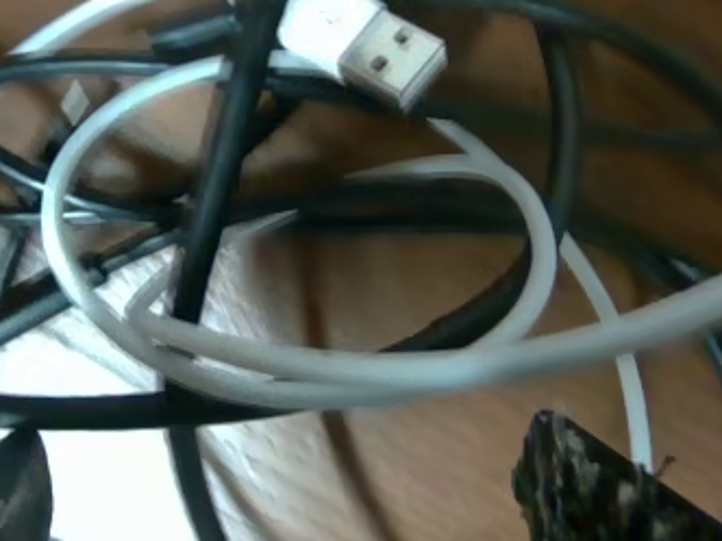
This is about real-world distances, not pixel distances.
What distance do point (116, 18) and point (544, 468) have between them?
116mm

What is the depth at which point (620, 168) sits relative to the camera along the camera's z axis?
0.15 metres

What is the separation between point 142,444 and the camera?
6.06 inches

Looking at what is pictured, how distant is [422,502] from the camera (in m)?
0.16

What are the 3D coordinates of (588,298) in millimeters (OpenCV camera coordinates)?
(45, 6, 151)

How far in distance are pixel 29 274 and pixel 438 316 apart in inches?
3.50

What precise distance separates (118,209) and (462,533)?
101 millimetres

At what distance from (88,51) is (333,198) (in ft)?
0.20

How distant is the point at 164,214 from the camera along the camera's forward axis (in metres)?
0.14

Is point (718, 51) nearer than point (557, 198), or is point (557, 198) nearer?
point (557, 198)

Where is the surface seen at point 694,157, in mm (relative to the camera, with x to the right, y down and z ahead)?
(65, -23, 148)

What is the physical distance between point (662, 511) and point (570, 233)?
0.261ft

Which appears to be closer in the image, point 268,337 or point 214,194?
point 214,194

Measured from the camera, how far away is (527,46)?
0.470 feet

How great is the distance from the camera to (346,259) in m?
0.15

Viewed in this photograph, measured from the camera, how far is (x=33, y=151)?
0.14 m

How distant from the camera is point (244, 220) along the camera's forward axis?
0.14 metres

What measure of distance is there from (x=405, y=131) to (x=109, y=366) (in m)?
0.08

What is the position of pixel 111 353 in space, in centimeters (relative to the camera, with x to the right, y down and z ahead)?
(-5.5, 1.8, 15.0)

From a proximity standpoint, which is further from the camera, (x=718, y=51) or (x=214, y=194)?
(x=718, y=51)

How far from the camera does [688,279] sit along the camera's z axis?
0.15 metres
